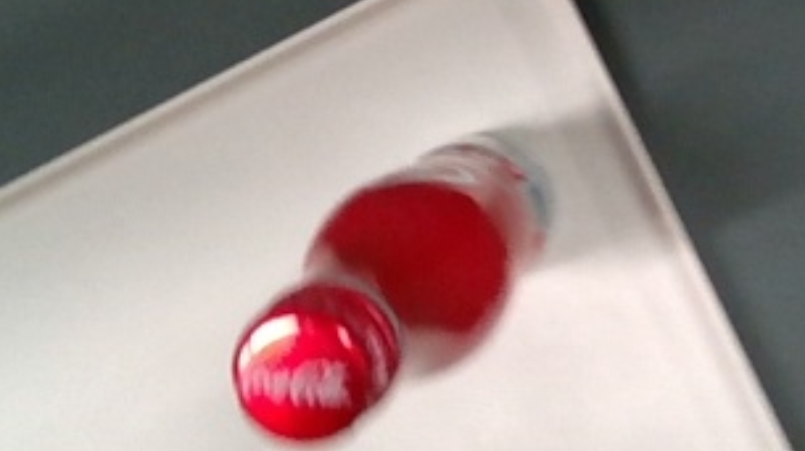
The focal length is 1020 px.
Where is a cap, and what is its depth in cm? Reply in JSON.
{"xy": [320, 357], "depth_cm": 18.7}
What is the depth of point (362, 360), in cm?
18.9
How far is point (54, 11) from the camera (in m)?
0.368
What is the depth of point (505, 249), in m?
0.263
